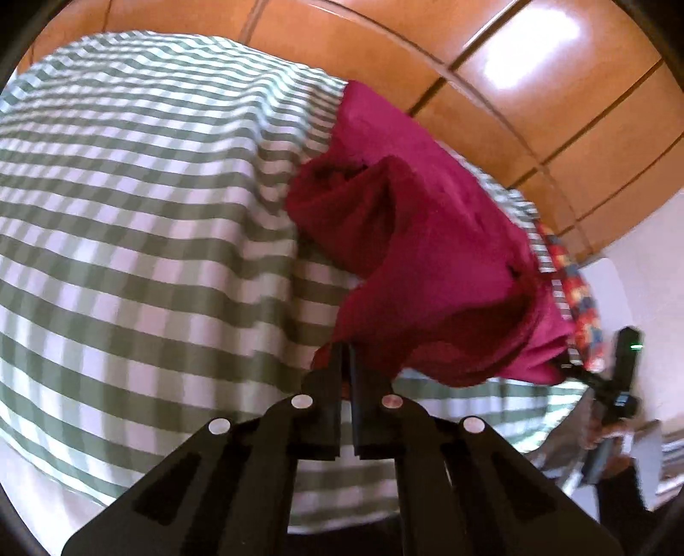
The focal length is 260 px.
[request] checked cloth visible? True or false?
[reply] true
